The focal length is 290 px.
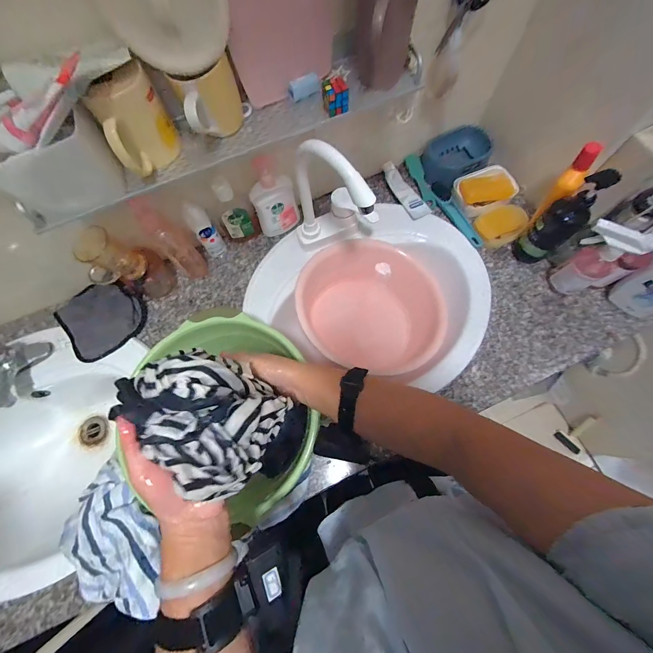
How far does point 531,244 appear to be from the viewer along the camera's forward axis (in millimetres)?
605

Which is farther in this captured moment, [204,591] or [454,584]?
[204,591]

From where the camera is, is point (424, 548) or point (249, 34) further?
point (249, 34)

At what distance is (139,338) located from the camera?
2.072 feet

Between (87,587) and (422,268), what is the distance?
823mm

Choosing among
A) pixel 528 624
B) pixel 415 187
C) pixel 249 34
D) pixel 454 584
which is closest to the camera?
pixel 528 624

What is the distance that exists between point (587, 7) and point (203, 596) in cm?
91.0

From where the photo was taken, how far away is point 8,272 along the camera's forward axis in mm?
709

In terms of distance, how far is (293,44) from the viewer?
434 millimetres

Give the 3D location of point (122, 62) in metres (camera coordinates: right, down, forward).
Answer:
(-0.227, -0.294, 0.327)

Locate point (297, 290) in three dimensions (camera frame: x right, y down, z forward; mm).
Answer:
(-58, -72, 589)

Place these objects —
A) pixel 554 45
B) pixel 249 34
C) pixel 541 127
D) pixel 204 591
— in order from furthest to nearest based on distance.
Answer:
pixel 541 127
pixel 554 45
pixel 249 34
pixel 204 591

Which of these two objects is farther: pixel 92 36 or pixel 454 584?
pixel 92 36

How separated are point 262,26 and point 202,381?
507 millimetres

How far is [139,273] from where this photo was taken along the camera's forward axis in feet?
1.971

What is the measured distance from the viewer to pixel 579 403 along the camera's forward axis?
117.2 cm

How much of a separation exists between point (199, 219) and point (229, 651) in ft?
2.045

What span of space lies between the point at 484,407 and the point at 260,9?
732 mm

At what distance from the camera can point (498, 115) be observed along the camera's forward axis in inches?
26.85

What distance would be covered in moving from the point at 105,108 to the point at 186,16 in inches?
5.43

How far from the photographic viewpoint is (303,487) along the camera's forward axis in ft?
1.728

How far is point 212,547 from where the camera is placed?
0.901 feet

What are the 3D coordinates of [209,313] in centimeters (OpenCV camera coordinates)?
(-20.2, -2.3, 50.7)
